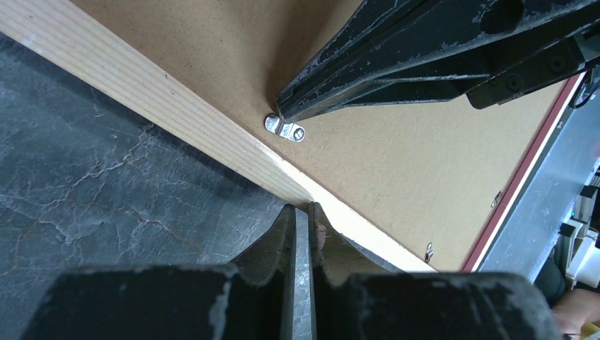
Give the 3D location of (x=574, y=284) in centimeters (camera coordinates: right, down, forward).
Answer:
(77.1, 32.5, 86.8)

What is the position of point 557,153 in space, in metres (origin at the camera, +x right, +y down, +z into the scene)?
(0.405, -0.028, 0.485)

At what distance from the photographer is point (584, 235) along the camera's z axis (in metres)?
0.843

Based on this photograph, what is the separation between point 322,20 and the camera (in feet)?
0.431

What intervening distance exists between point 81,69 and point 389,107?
0.147 meters

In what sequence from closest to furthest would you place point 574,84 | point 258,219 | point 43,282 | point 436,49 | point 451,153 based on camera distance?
1. point 436,49
2. point 43,282
3. point 258,219
4. point 451,153
5. point 574,84

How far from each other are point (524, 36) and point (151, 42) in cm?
11.4

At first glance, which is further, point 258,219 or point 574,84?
point 574,84

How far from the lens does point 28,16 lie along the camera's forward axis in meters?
0.072

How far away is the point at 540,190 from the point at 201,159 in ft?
1.860

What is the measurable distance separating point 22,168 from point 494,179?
0.369 metres

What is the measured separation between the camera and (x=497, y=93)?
4.67 inches

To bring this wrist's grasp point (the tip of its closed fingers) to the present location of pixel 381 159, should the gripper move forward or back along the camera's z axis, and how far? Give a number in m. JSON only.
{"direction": "forward", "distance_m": 0.040}

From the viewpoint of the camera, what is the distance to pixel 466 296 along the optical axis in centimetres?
3.2

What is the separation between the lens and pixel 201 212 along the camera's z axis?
0.136 m

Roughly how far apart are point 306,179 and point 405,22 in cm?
7.7

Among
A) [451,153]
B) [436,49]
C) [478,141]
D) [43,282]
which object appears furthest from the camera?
[478,141]

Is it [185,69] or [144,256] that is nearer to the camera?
[185,69]

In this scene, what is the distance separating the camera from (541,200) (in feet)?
1.723

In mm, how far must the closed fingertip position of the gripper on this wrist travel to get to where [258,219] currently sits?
24

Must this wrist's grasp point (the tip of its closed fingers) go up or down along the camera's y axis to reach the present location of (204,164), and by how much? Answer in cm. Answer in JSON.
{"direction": "up", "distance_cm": 2.1}

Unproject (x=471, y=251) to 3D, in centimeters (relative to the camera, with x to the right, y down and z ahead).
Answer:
(19.1, 9.2, 34.8)

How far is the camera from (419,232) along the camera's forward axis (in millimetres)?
252

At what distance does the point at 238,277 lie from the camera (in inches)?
1.35

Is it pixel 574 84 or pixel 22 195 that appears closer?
pixel 22 195

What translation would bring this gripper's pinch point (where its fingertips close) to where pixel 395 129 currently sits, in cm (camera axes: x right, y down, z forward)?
(5.8, -4.4, 3.9)
